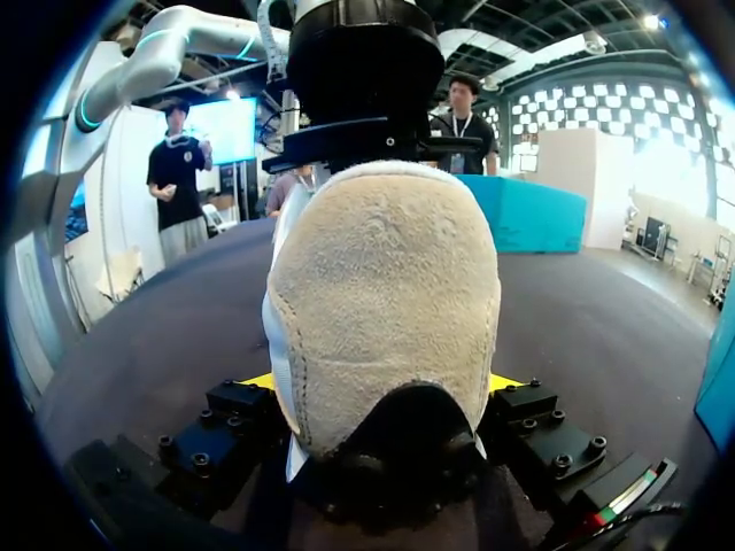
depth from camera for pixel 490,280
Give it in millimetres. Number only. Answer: 61
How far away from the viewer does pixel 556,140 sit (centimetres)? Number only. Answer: 342.4
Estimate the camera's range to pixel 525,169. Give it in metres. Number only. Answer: 4.392
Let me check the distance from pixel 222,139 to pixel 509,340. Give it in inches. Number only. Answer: 95.2
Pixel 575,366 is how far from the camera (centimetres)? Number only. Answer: 13.7
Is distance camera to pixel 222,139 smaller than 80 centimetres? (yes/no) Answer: No.
